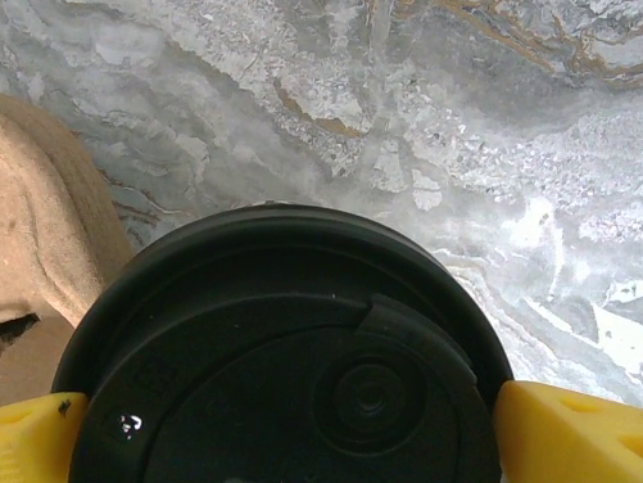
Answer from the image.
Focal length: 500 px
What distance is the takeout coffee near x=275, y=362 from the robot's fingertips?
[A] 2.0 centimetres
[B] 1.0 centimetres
A

